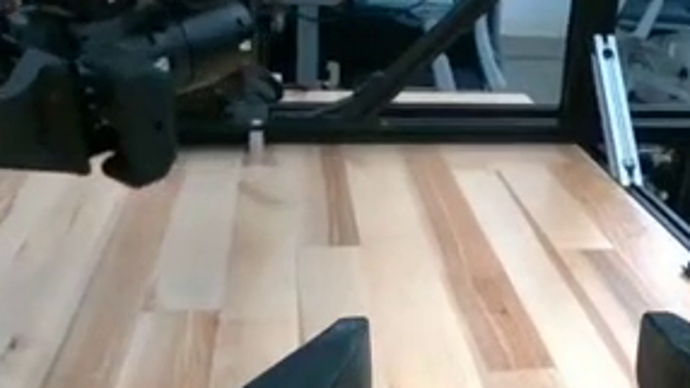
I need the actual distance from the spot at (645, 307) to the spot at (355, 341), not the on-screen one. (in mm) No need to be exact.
About 407 mm.
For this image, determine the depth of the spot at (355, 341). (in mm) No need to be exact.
About 96 mm.
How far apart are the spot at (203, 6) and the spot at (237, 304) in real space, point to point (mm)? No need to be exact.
About 169 mm.
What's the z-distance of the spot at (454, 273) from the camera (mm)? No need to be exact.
About 500 mm.
